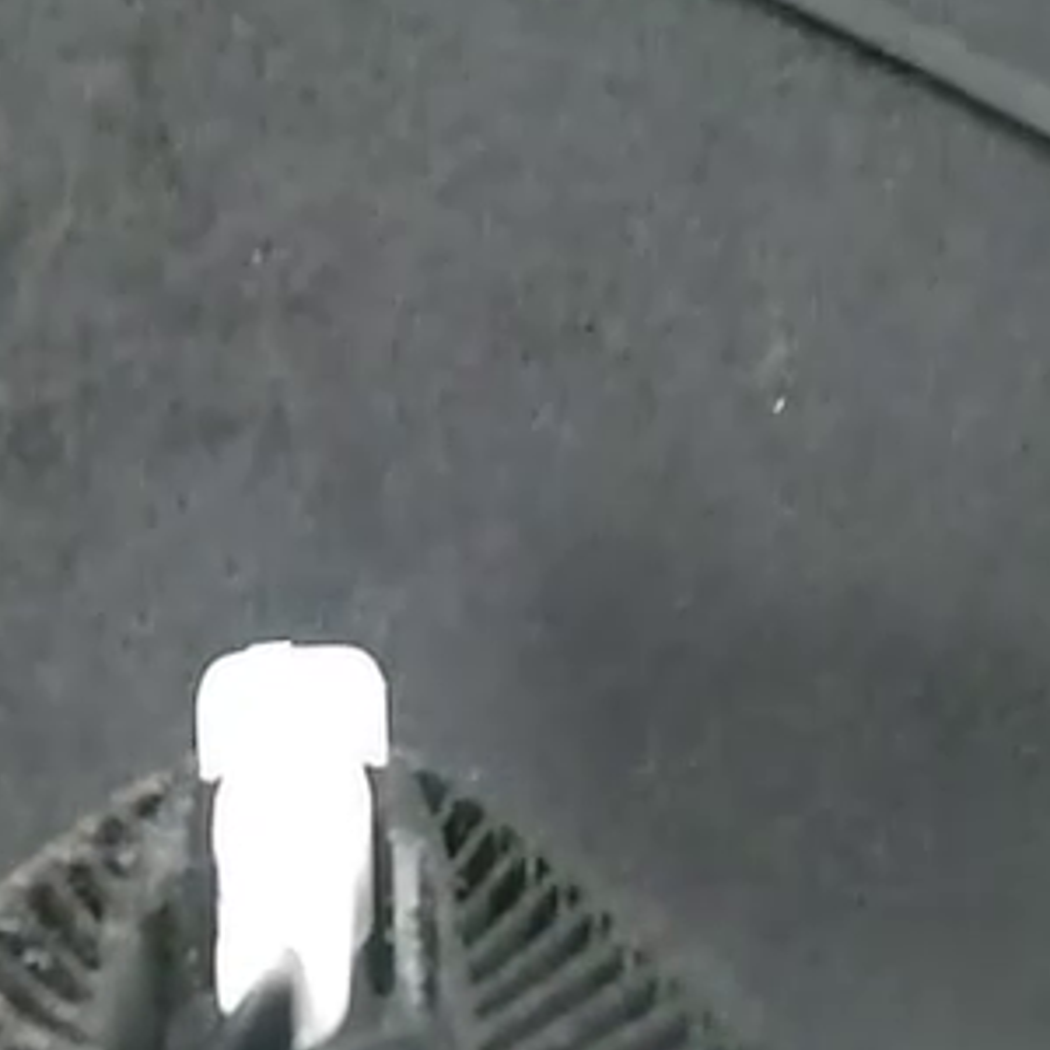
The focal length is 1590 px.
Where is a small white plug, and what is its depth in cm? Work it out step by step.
Pixel: (292, 722)
Endpoints: (211, 847), (372, 847)
Span in the image = 372 − 211 = 161 px
Real span ≈ 1.2 cm
Depth = focal length × real span / span in the image = 1590 × 1.2 / 161 = 11.9 cm
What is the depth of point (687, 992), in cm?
9.5
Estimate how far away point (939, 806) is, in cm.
18.5
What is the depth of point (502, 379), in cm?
17.9
